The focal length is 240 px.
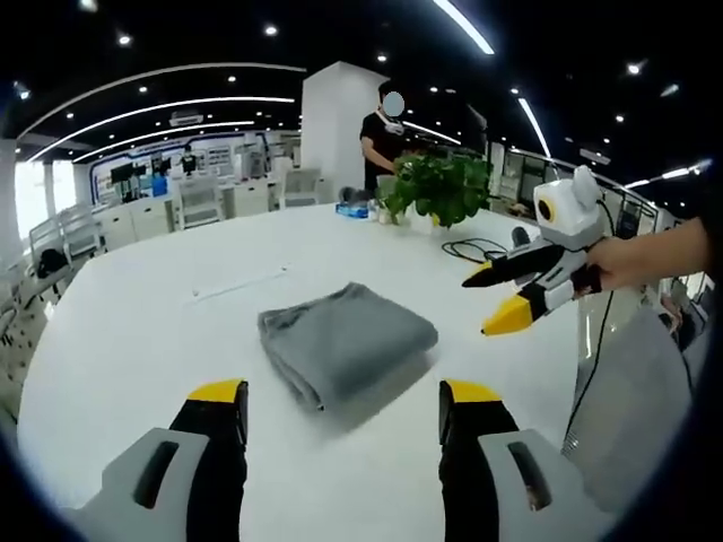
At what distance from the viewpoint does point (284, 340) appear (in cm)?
27.4

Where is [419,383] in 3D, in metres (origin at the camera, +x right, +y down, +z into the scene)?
(0.079, 0.132, 0.264)

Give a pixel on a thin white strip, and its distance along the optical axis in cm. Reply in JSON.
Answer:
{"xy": [238, 285], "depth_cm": 44.8}

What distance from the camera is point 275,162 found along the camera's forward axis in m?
3.305

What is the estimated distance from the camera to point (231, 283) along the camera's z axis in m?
0.449

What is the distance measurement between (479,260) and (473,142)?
1.601 metres

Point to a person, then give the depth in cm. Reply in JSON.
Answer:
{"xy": [382, 141], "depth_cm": 154.6}

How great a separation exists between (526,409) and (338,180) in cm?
320.3

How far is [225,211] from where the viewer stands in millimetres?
2446

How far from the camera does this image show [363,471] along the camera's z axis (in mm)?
164

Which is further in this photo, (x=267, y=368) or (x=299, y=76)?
(x=299, y=76)

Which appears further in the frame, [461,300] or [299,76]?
[299,76]

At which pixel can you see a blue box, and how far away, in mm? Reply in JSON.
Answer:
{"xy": [354, 210], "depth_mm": 983}

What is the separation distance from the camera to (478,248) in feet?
2.417

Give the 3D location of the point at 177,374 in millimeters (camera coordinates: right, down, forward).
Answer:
(-231, 130, 231)

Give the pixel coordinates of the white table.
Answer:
(136,339)

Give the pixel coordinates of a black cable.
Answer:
(473, 248)

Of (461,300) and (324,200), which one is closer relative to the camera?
(461,300)

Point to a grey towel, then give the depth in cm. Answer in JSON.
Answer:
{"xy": [345, 339], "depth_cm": 26.8}

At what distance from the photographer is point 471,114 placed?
1.500 metres

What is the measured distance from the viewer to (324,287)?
459 millimetres

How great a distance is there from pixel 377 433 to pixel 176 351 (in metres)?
0.293

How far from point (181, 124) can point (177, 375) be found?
270.14 inches
